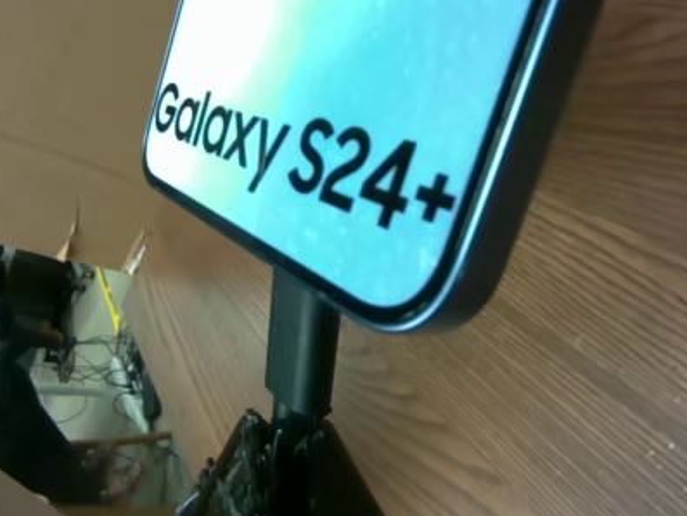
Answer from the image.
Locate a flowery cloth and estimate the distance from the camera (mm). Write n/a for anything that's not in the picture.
n/a
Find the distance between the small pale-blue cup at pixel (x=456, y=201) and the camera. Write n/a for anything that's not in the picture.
n/a
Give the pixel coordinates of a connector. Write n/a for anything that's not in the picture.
(x=305, y=338)
